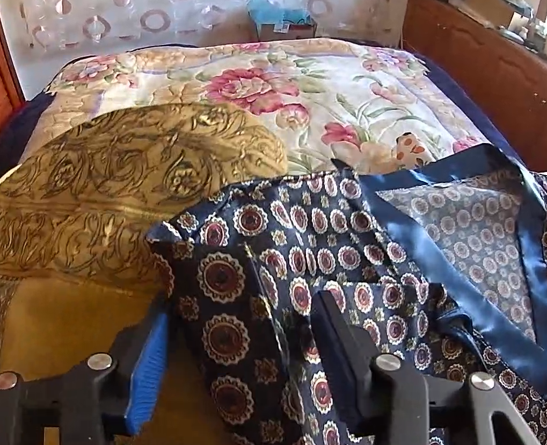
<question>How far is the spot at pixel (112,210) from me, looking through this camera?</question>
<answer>139 mm</answer>
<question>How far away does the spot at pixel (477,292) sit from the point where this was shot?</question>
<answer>205 mm</answer>
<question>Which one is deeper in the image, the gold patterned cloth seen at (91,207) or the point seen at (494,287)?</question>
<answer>The point seen at (494,287)</answer>
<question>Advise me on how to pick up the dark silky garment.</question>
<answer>Pinch a fold of the fabric gently and lift slowly so it doesn't slip or snag.</answer>
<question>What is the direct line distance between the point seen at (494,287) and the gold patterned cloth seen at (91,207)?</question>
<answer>275 mm</answer>
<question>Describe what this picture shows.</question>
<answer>Black gripper fingers are at a dark, silky patterned garment with blue satin trim, beside a gold patterned fabric, with a floral-covered bed and brown wooden furniture behind.</answer>
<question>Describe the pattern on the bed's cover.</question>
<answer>It has large pink flowers with green leaves on a cream background.</answer>
